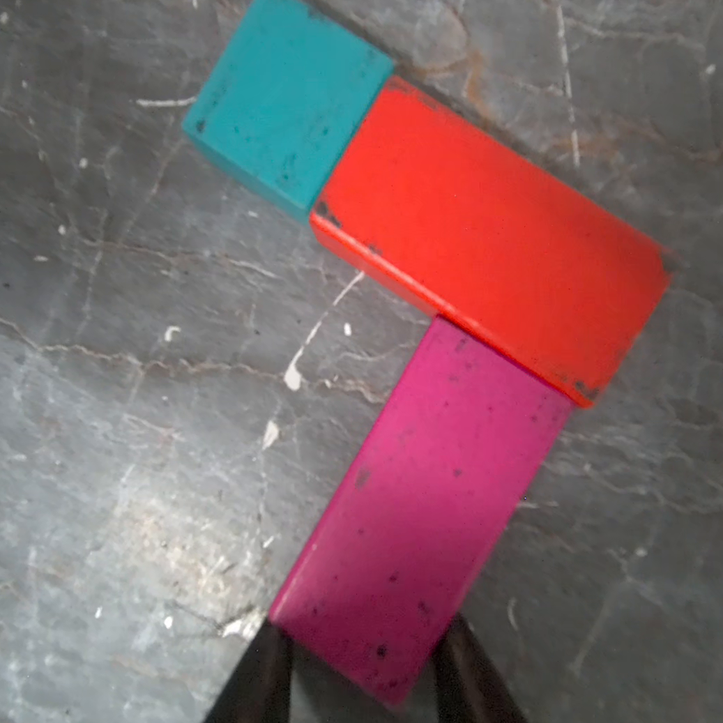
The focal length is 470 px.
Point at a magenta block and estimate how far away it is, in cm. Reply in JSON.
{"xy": [427, 499], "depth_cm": 8.3}
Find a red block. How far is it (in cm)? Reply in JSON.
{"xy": [491, 238], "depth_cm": 8.1}
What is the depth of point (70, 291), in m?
0.103
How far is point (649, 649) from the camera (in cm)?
9.4
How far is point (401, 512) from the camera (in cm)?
8.3
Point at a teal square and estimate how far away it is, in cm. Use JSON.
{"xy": [286, 95], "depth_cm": 8.5}
